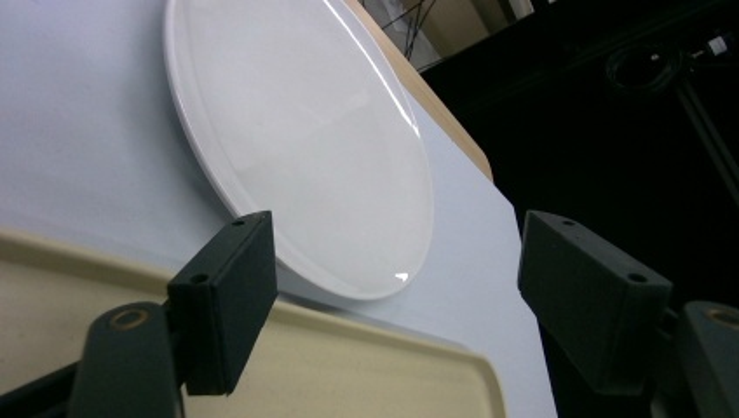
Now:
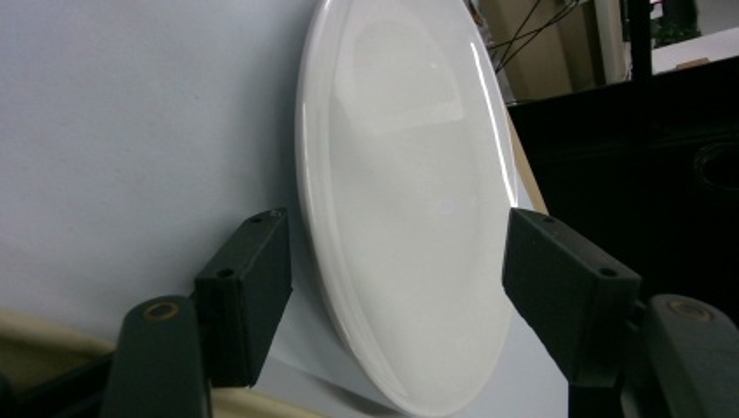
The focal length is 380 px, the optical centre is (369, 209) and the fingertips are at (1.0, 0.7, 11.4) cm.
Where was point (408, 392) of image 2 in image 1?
[358, 287]
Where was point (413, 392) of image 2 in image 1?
[362, 285]
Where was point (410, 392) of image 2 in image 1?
[360, 286]
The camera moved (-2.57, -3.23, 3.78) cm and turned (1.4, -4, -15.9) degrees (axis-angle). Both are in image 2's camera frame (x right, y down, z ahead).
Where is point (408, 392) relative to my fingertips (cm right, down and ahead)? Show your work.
Match in image 1: (358, 287)
Lens distortion: small
Without the rotation = (358, 287) rotated by (-1.4, 4, 15.9) degrees = (362, 294)
Shift in y = 294 - 392 = -98 px
Pixels from centre = 294 - 209 = 85 px
Depth = (focal length * move down - pixels from centre * move ahead) / shift = (380 * (-3.23) - 85 * 3.78) / (-98) = (-1227.4 - 321.3) / (-98) = -1548.7 / (-98) = 15.8 cm
Right of the camera = (x - centre x) * depth / focal length = (408 - 369) * 15.8 / 380 = 1.6 cm
Down from the camera = (y - centre y) * depth / focal length = (392 - 209) * 15.8 / 380 = 7.6 cm
Offset = (right, down, depth) - fingertips = (1.6, 7.6, 15.8) - (1.0, 0.7, 11.4) = (0.6, 6.9, 4.4) cm
Is that point where the fingertips would close? no
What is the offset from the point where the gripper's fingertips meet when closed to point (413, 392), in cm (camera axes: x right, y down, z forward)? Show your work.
Match in image 1: (362, 285)
Lens distortion: small
Without the rotation = (362, 285) rotated by (-1.4, 4, 15.9) degrees = (366, 293)
Shift in y = 293 - 392 = -99 px
Pixels from centre = 293 - 209 = 84 px
Depth = (focal length * move down - pixels from centre * move ahead) / shift = (380 * (-3.23) - 84 * 3.78) / (-99) = (-1227.4 - 317.52) / (-99) = -1544.92 / (-99) = 15.6 cm
Right of the camera = (x - centre x) * depth / focal length = (413 - 369) * 15.6 / 380 = 1.8 cm
Down from the camera = (y - centre y) * depth / focal length = (392 - 209) * 15.6 / 380 = 7.5 cm
Offset = (right, down, depth) - fingertips = (1.8, 7.5, 15.6) - (1.0, 0.7, 11.4) = (0.8, 6.8, 4.2) cm
Is that point where the fingertips would close? no
